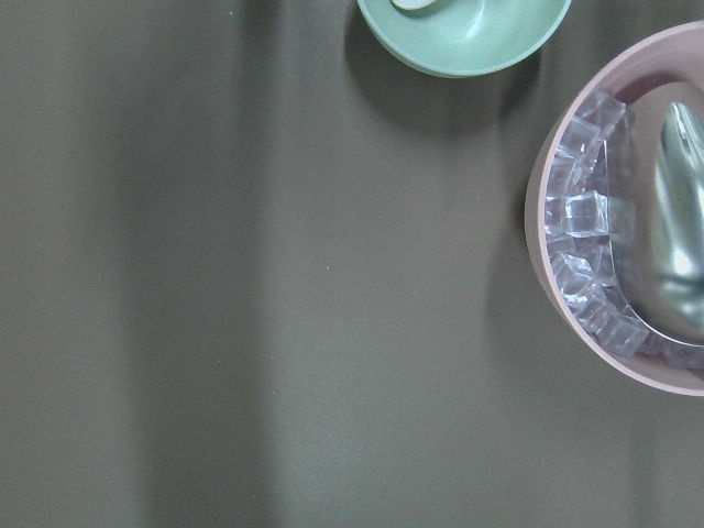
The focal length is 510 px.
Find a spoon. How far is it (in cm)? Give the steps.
Location: (656, 167)
Edge pixels: (656, 89), (656, 331)
Apparent span = 331 − 89 = 242 px
Actual span ≈ 13.8 cm
Distance = focal length × actual span ÷ apparent span = 510 × 13.8 ÷ 242 = 29.1 cm
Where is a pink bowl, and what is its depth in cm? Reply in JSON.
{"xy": [671, 55], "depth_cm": 28.0}
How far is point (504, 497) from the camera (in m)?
0.369
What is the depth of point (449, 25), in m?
0.340
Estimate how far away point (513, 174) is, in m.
0.353
